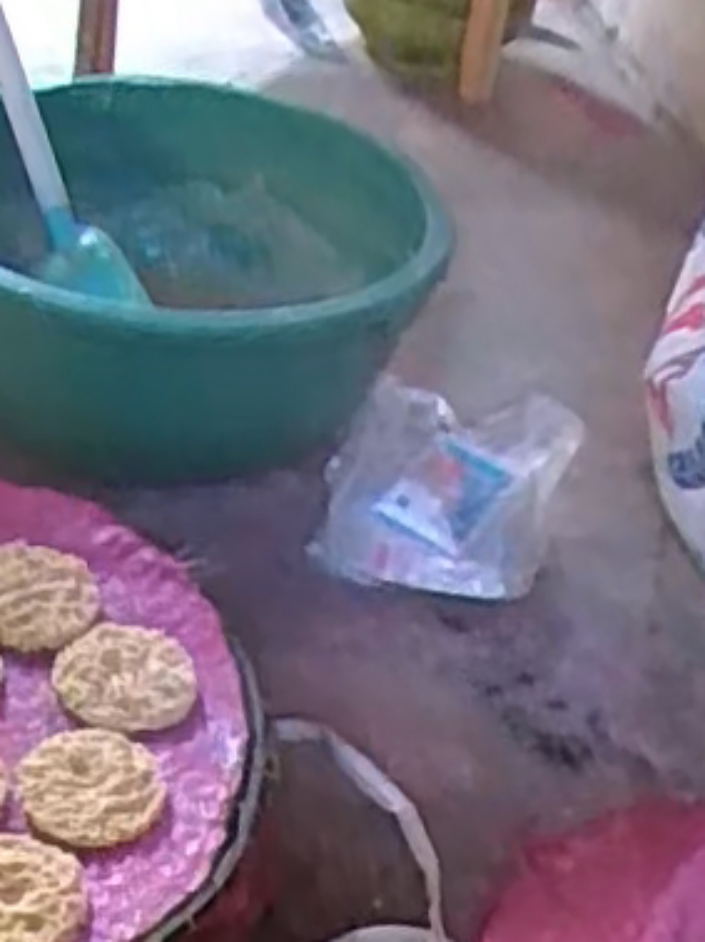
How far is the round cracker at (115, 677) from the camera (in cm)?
80.8
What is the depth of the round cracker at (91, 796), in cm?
74.2
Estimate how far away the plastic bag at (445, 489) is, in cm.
114.7
